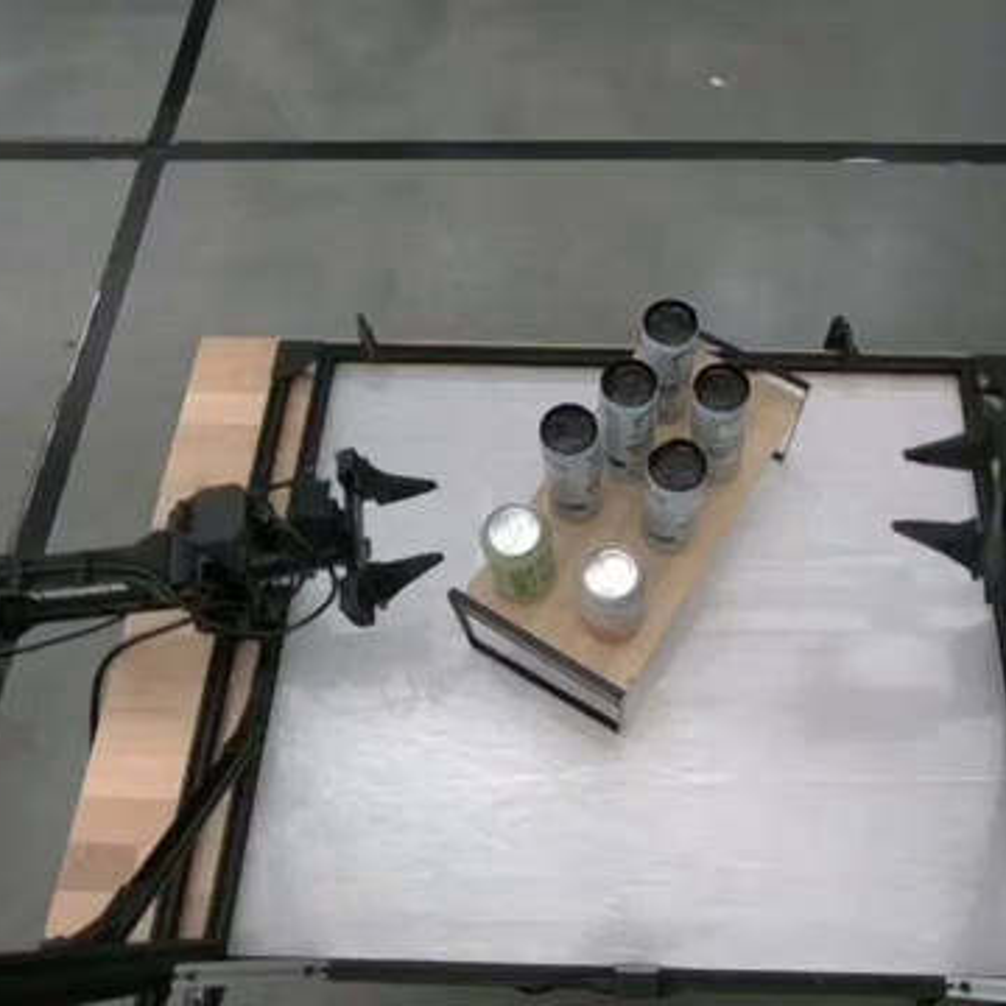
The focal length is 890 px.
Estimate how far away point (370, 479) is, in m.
0.90
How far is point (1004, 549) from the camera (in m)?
0.68
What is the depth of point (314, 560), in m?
0.87
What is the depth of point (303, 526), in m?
0.82
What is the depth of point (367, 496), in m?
0.93
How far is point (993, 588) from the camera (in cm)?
68.0
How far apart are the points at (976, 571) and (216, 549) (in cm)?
65.1
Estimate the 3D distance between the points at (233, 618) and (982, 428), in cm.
75.7
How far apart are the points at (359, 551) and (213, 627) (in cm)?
20.6
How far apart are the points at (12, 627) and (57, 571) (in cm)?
11.3
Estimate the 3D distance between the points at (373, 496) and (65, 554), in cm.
29.7
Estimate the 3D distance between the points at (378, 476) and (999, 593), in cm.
59.3
